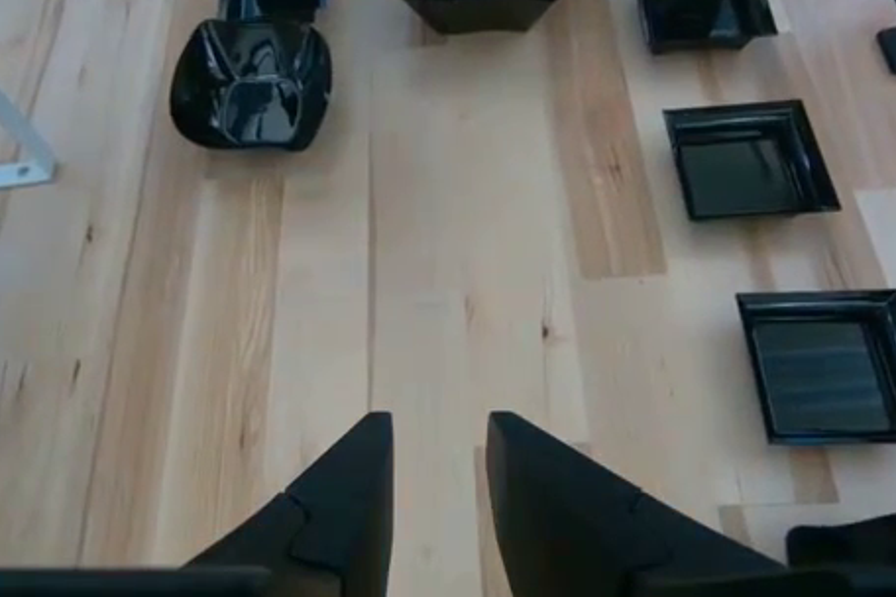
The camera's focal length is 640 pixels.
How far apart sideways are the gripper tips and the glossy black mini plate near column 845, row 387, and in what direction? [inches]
Compared with the fingertips, the glossy black mini plate near column 845, row 387 sits off to the side by 6.6 inches right.
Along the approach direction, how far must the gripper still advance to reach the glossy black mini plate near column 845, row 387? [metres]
Depth-wise, along the approach, the glossy black mini plate near column 845, row 387 lies in front of the fingers by 0.128 metres.
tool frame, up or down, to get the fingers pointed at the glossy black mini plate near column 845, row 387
To aim directly at the glossy black mini plate near column 845, row 387, the end effector must shift, in its own frame, down.
